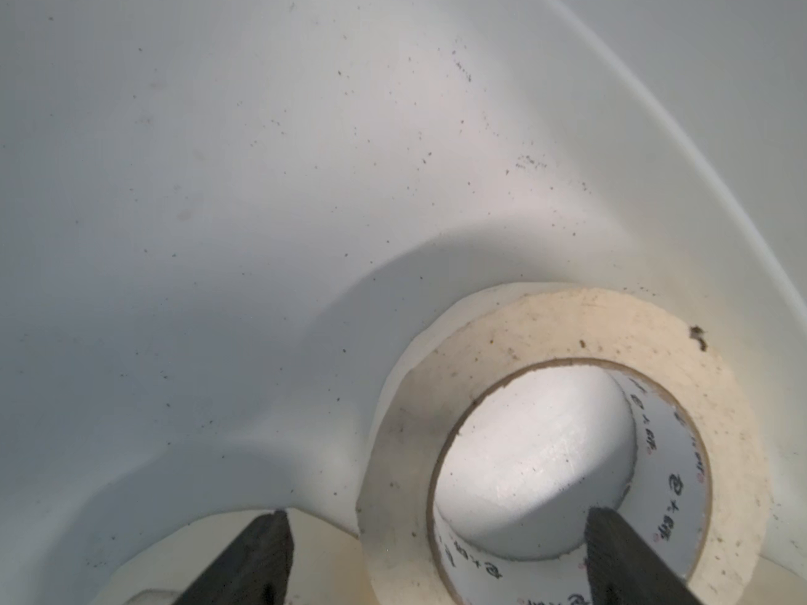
In the approach direction, what's the distance between the fingertips and the masking tape roll near (x=697, y=492) (mm)?
Answer: 20 mm
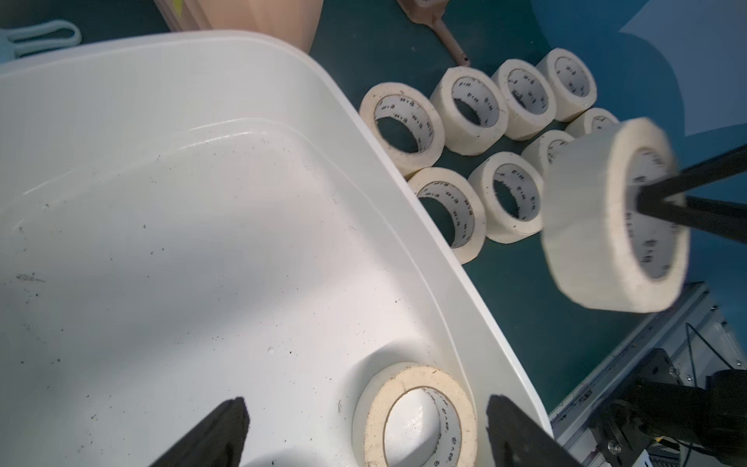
In the approach direction, what's the distance between the fingertips and the masking tape roll near (x=439, y=183) (mm)?
Answer: 250 mm
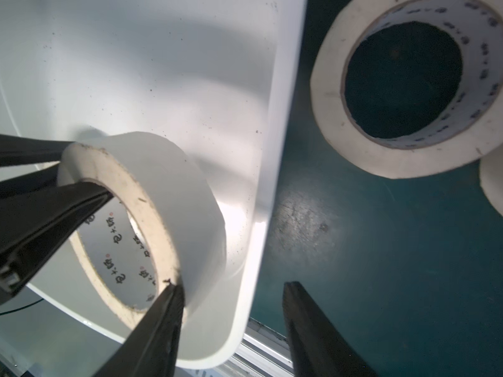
In the approach direction, what's the distance between the fingertips and the roll near (x=400, y=155) (mm)?
Answer: 71 mm
